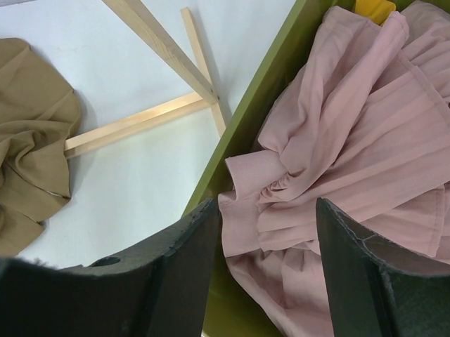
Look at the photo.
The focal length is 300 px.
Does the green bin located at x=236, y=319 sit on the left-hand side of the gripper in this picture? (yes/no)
Yes
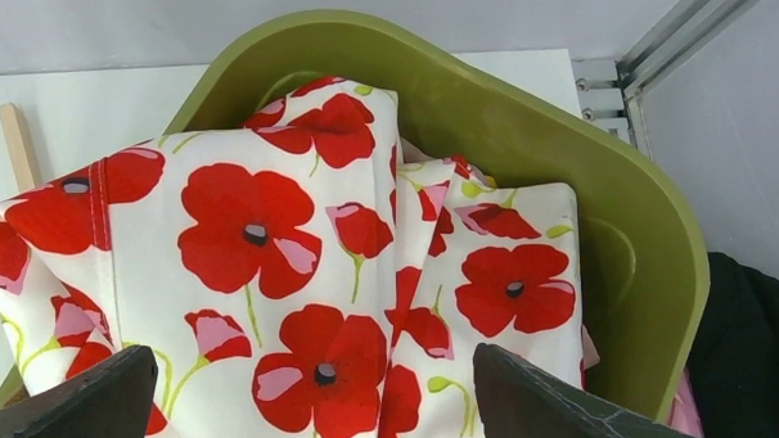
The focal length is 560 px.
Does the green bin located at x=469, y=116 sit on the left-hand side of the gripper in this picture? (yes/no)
No
